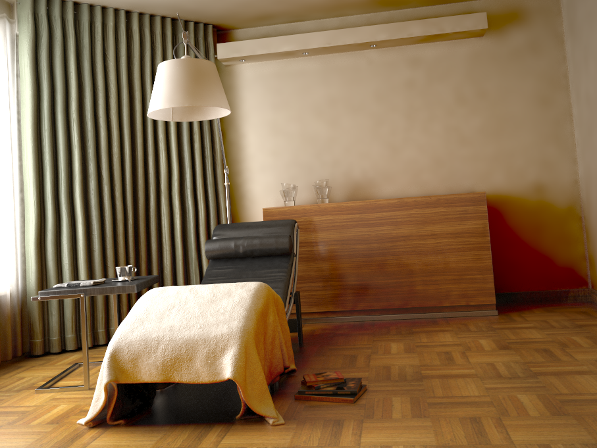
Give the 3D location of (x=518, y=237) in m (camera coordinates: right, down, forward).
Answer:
(1.75, 0.10, 4.65)

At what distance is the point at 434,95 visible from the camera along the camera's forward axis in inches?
186

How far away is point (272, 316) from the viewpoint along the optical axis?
2804mm

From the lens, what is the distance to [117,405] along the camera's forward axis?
2.56 metres

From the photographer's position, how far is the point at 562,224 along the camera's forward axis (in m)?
4.60

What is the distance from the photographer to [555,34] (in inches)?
179

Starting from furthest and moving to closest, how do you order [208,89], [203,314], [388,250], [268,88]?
[268,88] → [388,250] → [208,89] → [203,314]

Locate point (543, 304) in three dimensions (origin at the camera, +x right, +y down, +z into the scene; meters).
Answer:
(1.89, 0.62, 4.56)

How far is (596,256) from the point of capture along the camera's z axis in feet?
14.4

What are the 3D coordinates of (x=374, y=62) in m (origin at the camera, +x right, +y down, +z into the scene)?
(0.63, -1.36, 4.78)

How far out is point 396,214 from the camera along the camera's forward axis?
4.35 m

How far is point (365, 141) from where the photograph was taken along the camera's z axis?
4810mm

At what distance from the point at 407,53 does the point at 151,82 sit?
2095 mm

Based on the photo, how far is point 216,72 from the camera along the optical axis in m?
3.08

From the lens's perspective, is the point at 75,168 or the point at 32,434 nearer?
the point at 32,434

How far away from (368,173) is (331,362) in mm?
1982

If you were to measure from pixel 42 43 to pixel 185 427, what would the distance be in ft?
9.50

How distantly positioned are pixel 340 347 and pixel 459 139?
207 cm

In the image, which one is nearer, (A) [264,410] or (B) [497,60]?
(A) [264,410]

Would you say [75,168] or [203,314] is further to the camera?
[75,168]

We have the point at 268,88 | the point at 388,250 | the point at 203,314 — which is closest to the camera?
the point at 203,314

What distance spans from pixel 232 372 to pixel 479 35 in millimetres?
3544

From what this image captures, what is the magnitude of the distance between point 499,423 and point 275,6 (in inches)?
136
